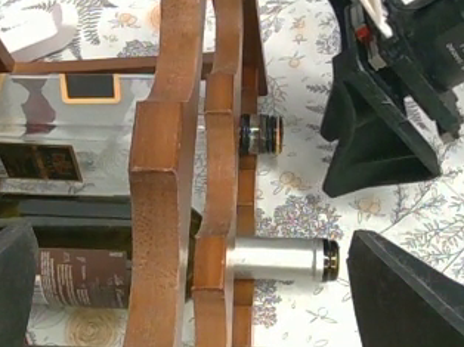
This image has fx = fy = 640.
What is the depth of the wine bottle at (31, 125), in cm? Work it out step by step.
Actual size: about 7.7 cm
Endpoints: (27, 183), (36, 75)
Apparent size = sqrt((36 - 27)^2 + (183 - 75)^2) = 108 px
Distance from the camera = focal length * actual size / apparent size = 640 * 7.7 / 108 = 45.6 cm
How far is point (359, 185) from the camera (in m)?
0.420
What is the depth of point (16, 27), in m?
0.605
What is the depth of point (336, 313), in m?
0.422
